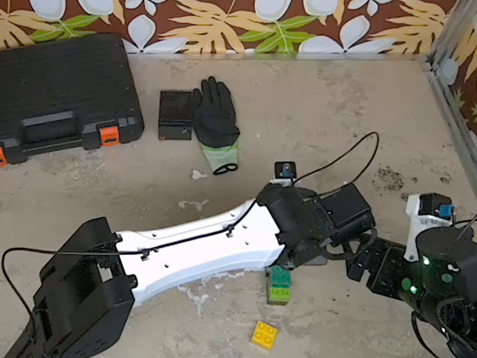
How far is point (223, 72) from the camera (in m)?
1.205
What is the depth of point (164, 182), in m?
1.023
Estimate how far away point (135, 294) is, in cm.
47.4
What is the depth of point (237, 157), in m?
1.038
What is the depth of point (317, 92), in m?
1.166
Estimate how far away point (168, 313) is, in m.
0.861
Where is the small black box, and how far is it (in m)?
(177, 111), 1.093 m
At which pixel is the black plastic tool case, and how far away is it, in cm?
(53, 95), 108.5 cm
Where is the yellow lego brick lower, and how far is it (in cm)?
(266, 335), 81.9 cm
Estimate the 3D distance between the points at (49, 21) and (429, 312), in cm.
94.1
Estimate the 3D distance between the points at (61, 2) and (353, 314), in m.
0.850
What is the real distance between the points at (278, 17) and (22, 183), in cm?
67.2
